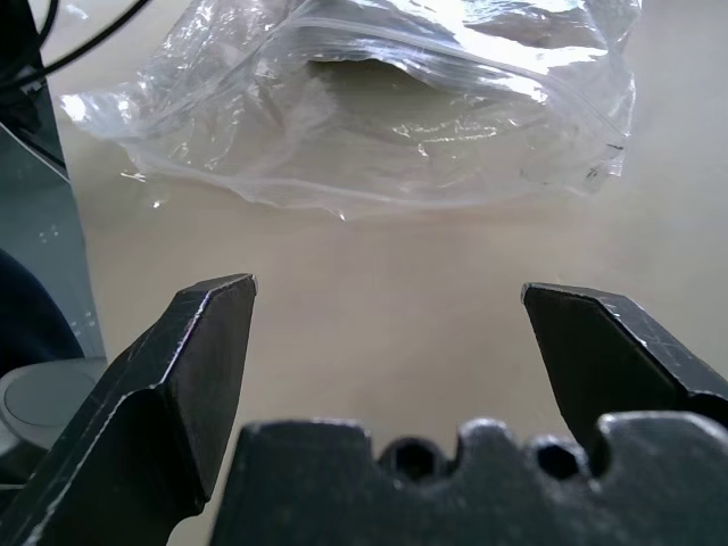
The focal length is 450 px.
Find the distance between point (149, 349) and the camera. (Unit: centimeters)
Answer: Point (149, 349) sits about 6.3 cm away.
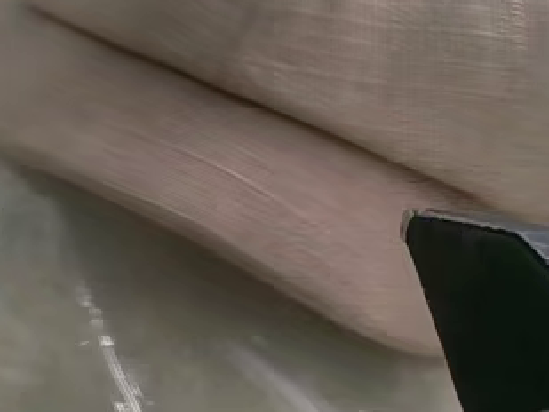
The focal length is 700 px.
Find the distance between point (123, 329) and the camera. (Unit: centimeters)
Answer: Point (123, 329) sits about 12.5 cm away.
